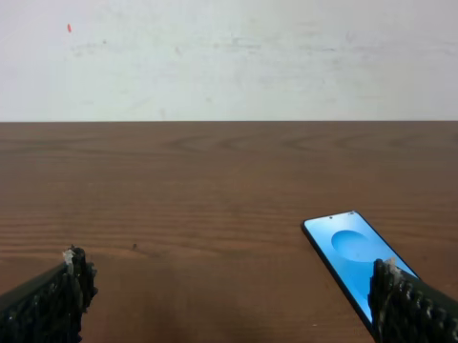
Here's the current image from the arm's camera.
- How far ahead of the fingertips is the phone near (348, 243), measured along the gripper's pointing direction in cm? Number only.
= 18.7
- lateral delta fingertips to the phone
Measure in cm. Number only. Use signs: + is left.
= -12.1
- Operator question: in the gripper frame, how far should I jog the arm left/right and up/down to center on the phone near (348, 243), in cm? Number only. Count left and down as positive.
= [-12.1, 13.8]
